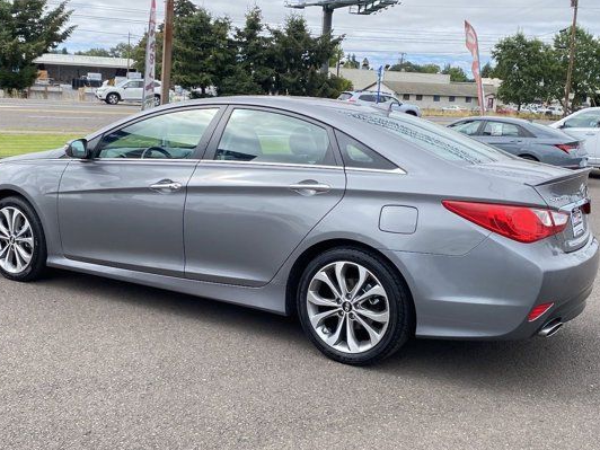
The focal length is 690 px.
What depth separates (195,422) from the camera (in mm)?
3428

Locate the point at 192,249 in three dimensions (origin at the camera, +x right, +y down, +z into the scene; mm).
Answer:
(-739, 170, 4735)

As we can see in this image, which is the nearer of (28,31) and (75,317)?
(75,317)

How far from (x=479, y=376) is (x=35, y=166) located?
375 centimetres

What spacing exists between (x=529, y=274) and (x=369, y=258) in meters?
0.88

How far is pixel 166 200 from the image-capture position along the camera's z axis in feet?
15.8

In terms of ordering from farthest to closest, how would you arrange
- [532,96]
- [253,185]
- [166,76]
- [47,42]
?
[532,96] → [47,42] → [166,76] → [253,185]

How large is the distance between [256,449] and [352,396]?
2.55 feet

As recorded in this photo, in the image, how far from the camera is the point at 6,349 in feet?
13.9

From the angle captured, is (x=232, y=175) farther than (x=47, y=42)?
No

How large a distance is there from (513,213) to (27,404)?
2.75 metres

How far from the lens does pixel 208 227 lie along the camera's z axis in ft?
15.2

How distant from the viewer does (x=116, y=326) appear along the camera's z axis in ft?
15.6

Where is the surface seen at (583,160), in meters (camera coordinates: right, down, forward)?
(5.44, -1.24, 13.34)

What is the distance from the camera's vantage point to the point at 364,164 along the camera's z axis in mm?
4235

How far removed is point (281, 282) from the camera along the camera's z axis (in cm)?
441

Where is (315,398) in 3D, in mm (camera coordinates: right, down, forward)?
(82, 938, 3755)

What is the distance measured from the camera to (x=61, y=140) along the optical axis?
17.7 m

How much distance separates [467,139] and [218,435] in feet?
9.81

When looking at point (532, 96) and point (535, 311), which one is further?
point (532, 96)

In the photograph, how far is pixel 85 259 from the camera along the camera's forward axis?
5278 millimetres

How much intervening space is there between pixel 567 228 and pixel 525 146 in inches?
384

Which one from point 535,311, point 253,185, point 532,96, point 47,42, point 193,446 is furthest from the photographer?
point 532,96
